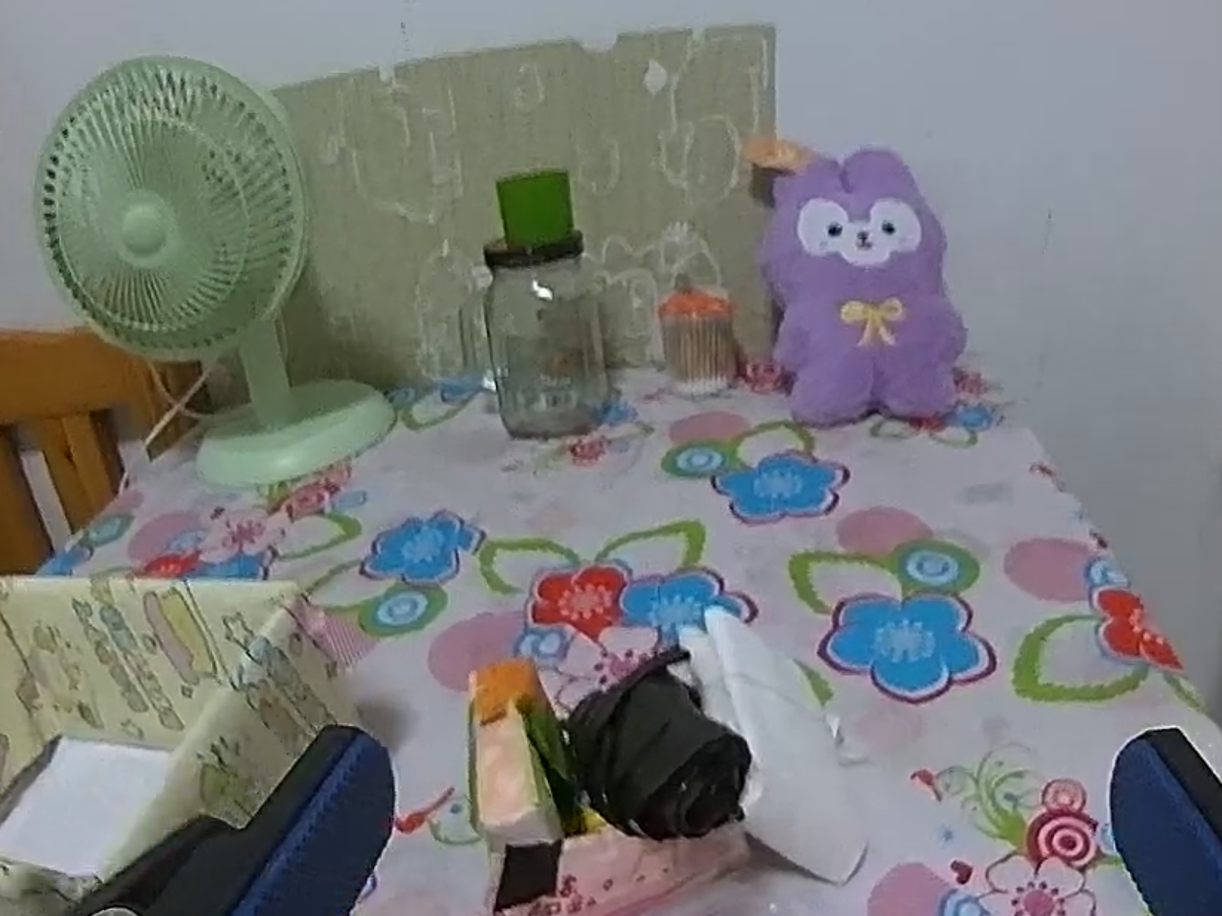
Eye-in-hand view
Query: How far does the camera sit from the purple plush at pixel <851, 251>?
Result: About 64.3cm.
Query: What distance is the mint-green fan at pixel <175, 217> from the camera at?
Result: About 49.1cm.
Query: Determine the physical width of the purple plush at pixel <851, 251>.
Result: About 12.1cm.
